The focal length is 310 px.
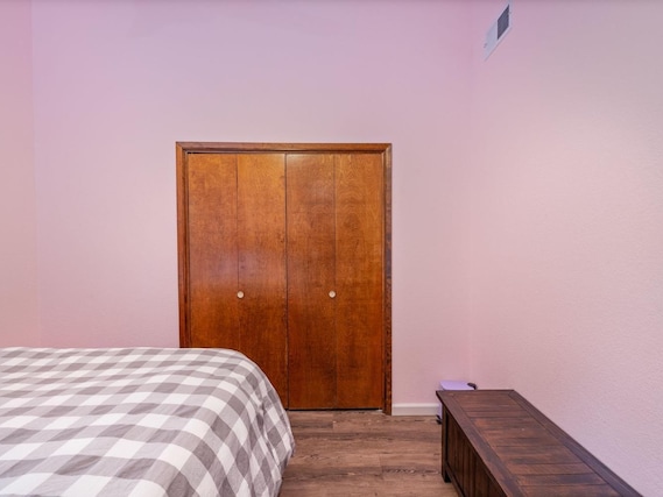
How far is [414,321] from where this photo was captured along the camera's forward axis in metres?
2.36

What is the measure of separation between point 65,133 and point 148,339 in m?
1.67

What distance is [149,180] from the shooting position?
2.38 metres

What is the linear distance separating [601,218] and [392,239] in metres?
1.32

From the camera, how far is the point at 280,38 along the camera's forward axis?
2313mm

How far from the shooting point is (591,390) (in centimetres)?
119

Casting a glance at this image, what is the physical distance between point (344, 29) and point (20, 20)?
2.31m

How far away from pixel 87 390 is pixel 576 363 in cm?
194

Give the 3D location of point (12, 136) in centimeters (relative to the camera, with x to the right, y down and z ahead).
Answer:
(-224, -78, 223)

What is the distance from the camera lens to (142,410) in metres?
1.02

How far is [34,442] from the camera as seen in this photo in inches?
34.0

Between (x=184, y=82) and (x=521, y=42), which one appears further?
(x=184, y=82)

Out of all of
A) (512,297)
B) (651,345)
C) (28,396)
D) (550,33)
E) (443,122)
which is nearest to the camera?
(651,345)

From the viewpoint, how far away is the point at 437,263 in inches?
92.4

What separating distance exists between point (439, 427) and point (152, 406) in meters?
1.91

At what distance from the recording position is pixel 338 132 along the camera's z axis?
2.34m

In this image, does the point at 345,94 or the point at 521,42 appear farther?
the point at 345,94

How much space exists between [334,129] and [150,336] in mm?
2120

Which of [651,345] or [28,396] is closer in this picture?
[651,345]

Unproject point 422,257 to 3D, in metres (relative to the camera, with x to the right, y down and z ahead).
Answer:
(0.70, 0.07, 2.35)

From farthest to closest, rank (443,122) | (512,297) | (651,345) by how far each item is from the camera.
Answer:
(443,122) > (512,297) > (651,345)

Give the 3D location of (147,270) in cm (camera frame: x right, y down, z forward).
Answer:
(-140, 17, 240)

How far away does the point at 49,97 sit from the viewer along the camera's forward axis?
2.36 meters
